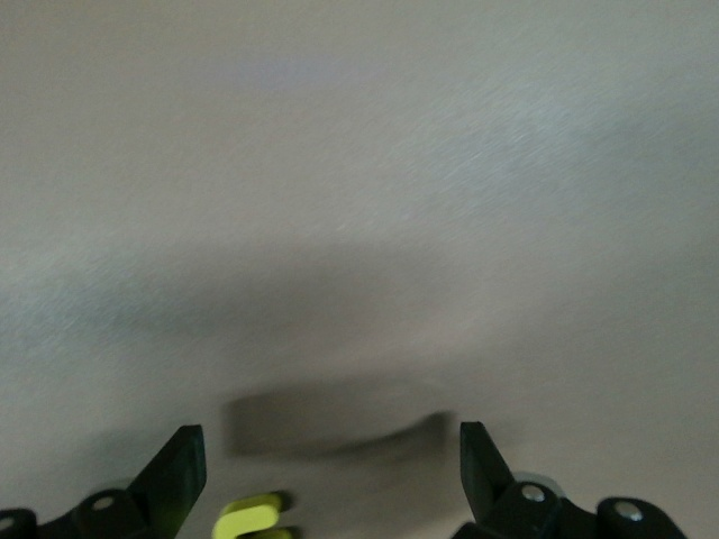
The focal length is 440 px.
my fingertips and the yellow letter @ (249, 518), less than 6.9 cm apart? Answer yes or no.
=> yes
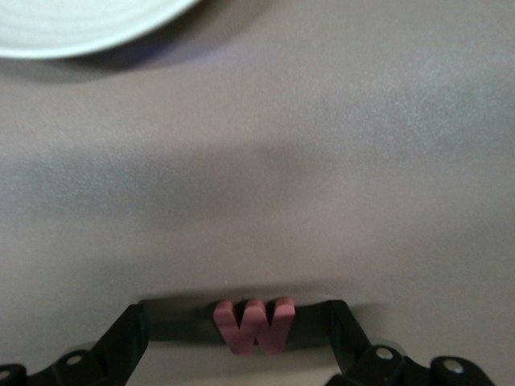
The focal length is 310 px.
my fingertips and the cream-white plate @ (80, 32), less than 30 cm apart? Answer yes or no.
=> yes
